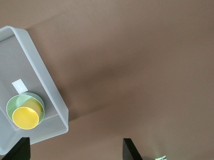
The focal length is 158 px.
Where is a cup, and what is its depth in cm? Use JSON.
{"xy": [26, 117], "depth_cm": 44.4}
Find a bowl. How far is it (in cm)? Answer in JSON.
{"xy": [16, 102], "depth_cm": 51.5}
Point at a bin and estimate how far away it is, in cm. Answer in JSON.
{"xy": [43, 77], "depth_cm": 43.2}
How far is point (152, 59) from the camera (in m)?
0.487
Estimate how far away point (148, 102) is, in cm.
54.0
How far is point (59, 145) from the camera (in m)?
0.603
